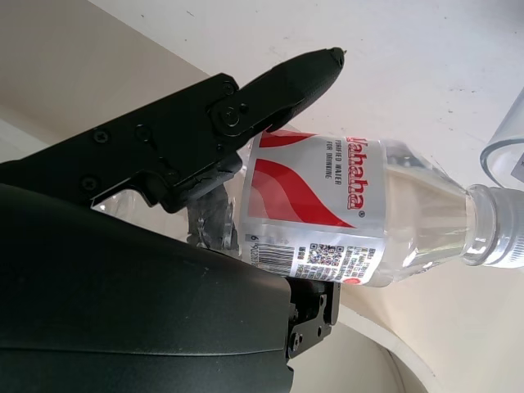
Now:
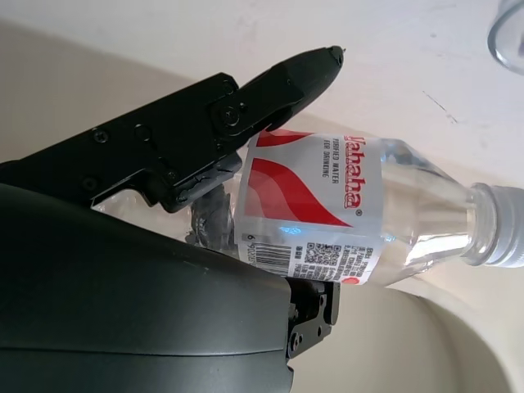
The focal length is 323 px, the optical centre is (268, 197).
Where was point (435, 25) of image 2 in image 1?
[455, 104]
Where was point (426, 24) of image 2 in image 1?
[446, 100]
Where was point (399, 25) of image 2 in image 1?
[422, 94]
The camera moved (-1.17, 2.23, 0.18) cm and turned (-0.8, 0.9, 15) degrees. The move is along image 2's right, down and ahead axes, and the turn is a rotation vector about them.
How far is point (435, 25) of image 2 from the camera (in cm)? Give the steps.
Match in image 1: (455, 104)
Lens distortion: small
Without the rotation = (455, 104) rotated by (0.8, -0.9, -15) degrees = (418, 55)
Parallax in y = 55 - 25 = 30 px
Pixels from centre = 55 - 197 = -142 px
Depth = (focal length · move down - pixels from centre · move ahead) / parallax = (323 · 2.23 - (-142) · 0.18) / 30 = (720.29 - (-25.56)) / 30 = 745.85 / 30 = 24.9 cm
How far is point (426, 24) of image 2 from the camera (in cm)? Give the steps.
Match in image 1: (446, 100)
Lens distortion: small
Without the rotation = (446, 100) rotated by (0.8, -0.9, -15) degrees = (409, 54)
Parallax in y = 54 - 24 = 30 px
Pixels from centre = 54 - 197 = -143 px
Depth = (focal length · move down - pixels from centre · move ahead) / parallax = (323 · 2.23 - (-143) · 0.18) / 30 = (720.29 - (-25.74)) / 30 = 746.03 / 30 = 24.9 cm
